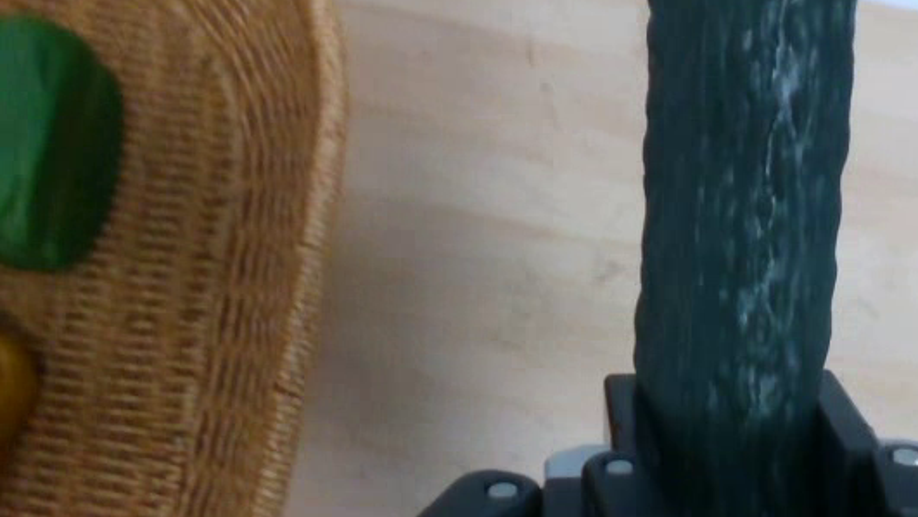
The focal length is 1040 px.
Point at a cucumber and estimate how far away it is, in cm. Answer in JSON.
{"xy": [747, 227], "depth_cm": 16.3}
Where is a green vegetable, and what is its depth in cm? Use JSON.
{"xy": [52, 140], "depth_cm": 33.2}
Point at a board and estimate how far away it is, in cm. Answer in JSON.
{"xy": [484, 279], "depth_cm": 39.4}
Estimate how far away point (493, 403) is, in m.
0.387
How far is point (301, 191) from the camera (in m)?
0.327
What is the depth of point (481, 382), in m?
0.388
